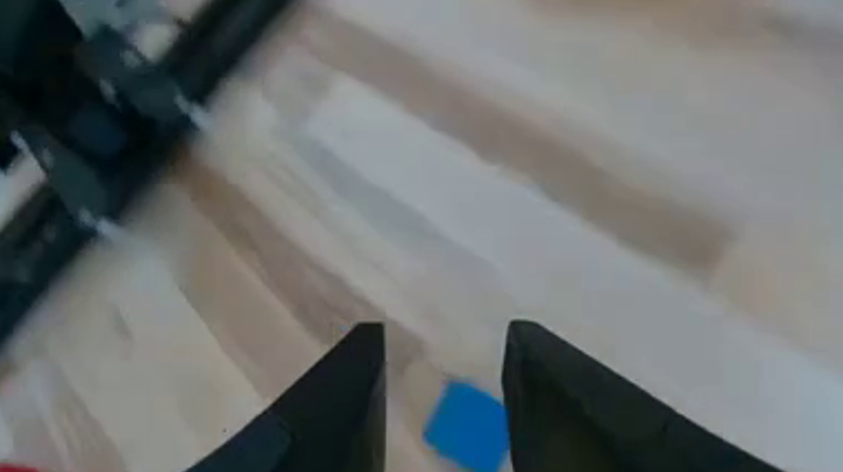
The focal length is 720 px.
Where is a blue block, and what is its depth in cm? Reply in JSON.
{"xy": [464, 435], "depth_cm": 31.1}
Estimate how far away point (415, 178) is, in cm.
40.5
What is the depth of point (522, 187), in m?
0.365
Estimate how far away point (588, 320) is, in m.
0.314
